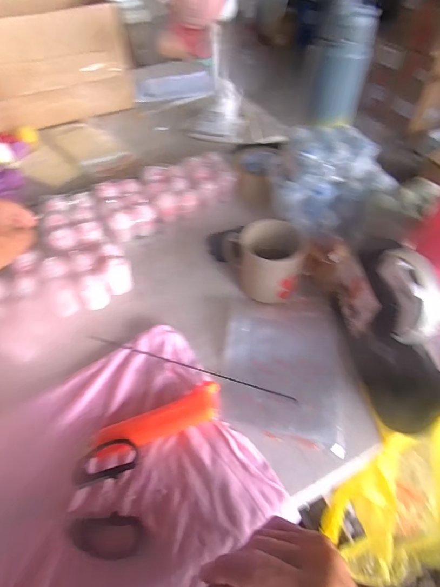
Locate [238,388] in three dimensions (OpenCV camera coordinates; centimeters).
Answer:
(2.1, 10.6, 36.7)

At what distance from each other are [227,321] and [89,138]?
0.60 m

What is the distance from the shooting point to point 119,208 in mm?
515

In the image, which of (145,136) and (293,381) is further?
(145,136)

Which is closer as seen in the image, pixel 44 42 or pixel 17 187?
pixel 17 187

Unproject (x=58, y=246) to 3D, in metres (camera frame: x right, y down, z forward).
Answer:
(-0.229, -0.067, 0.470)

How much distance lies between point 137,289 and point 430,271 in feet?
1.13

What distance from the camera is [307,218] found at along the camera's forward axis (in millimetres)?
487

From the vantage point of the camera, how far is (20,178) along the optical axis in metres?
0.65

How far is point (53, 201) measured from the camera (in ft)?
1.69

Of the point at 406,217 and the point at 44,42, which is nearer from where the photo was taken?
the point at 406,217

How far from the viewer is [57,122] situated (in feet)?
2.66

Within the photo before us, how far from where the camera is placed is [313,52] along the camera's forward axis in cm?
47.6

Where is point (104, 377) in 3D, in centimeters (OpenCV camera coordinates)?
(-12.9, 9.4, 37.0)

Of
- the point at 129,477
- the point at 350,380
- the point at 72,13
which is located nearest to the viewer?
the point at 129,477

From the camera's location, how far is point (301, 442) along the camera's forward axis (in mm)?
332

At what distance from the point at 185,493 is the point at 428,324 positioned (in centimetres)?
26.8

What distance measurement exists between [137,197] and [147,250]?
0.320 feet

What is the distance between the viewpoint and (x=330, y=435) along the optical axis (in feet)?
1.09

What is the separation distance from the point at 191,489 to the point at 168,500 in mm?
22

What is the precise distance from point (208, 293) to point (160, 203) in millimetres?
192

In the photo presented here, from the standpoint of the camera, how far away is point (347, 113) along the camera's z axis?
53.5 cm

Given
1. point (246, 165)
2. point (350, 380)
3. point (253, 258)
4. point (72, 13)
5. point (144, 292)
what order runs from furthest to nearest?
point (72, 13) → point (246, 165) → point (144, 292) → point (253, 258) → point (350, 380)
